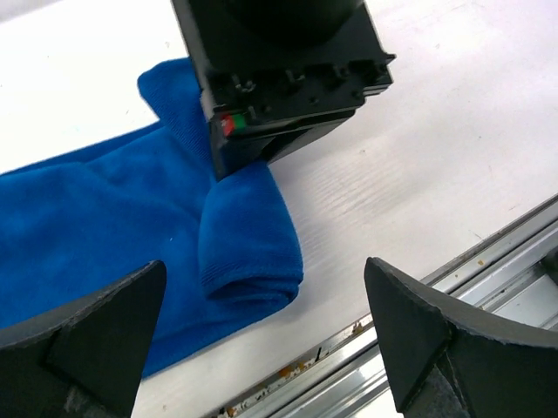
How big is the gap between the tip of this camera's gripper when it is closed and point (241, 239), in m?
0.023

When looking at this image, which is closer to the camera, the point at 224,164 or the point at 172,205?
the point at 224,164

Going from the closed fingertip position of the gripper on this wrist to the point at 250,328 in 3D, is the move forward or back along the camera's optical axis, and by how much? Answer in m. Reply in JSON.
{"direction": "forward", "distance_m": 0.063}

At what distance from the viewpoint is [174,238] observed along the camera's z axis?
0.218 m

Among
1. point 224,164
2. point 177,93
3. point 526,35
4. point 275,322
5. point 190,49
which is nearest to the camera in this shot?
point 190,49

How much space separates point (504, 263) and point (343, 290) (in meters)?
0.107

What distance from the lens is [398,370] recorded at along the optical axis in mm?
114

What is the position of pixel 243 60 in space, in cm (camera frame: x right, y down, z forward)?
(-1.3, -4.9, 10.9)

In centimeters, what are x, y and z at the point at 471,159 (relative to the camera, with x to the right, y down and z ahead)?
(13.7, -3.8, 24.8)

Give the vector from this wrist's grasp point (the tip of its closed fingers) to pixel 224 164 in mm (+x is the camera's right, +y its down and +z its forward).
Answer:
(-20, -47, 10)

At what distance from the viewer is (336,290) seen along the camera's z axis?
218 millimetres

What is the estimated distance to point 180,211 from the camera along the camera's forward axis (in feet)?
0.730

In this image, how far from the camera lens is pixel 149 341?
5.19 inches

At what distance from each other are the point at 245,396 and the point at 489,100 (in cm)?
27.8

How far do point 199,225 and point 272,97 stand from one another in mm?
123

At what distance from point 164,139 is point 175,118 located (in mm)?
55

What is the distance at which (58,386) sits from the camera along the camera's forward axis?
78mm

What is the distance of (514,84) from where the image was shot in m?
0.270

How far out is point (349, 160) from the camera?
249 millimetres

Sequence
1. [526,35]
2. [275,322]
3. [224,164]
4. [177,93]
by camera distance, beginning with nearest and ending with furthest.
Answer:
1. [224,164]
2. [177,93]
3. [275,322]
4. [526,35]

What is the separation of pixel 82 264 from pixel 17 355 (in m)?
0.170

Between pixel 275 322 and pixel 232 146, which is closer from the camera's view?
pixel 232 146

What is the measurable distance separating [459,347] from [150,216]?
201 mm

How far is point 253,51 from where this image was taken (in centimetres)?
11.1

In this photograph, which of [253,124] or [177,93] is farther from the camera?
[177,93]

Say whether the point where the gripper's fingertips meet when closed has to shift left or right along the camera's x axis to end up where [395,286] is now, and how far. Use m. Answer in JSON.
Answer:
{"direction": "right", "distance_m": 0.046}

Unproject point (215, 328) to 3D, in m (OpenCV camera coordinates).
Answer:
(-0.041, 0.070, 0.203)
